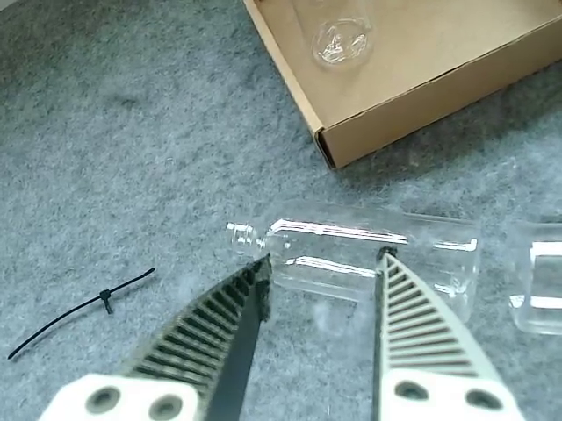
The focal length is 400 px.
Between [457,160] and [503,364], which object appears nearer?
[503,364]

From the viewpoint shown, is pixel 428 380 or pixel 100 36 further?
pixel 100 36

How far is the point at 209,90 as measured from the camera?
0.26 meters

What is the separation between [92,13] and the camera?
0.33m

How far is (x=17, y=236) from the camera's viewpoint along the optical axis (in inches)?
10.74

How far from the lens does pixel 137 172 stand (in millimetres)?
258

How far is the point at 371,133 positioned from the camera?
0.19 meters

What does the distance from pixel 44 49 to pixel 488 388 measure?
0.39 m

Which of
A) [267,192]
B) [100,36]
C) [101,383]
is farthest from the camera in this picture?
[100,36]

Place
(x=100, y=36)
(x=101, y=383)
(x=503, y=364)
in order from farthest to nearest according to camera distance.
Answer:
(x=100, y=36) → (x=503, y=364) → (x=101, y=383)

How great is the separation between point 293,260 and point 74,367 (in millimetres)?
142

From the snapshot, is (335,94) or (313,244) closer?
(313,244)

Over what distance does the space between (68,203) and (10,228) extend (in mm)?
50

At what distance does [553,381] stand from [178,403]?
0.512 ft

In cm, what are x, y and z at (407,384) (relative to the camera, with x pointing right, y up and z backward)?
(2.5, -3.4, -7.8)

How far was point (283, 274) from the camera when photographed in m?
0.20

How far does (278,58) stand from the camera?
197 mm

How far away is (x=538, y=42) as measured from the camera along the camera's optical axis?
17.1 centimetres

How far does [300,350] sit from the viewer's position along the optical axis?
191mm

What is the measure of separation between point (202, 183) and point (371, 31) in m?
0.13

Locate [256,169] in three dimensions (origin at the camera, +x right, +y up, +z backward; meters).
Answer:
(-0.014, 0.023, -0.230)

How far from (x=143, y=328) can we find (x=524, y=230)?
0.20m

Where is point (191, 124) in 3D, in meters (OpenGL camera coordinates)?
(-0.058, 0.055, -0.256)
